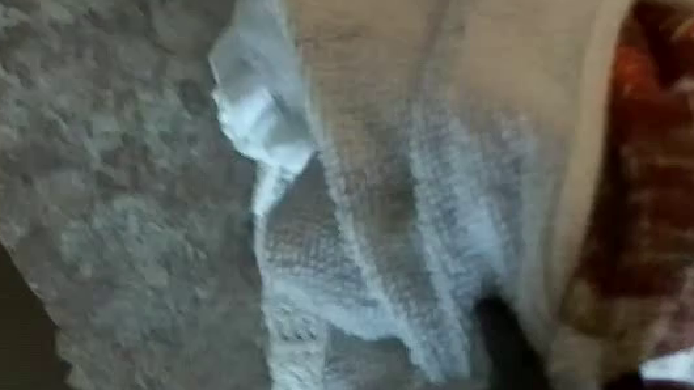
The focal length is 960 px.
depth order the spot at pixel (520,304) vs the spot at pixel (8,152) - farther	the spot at pixel (8,152)
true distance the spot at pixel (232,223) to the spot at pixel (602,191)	32.2cm
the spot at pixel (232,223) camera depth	45.6cm
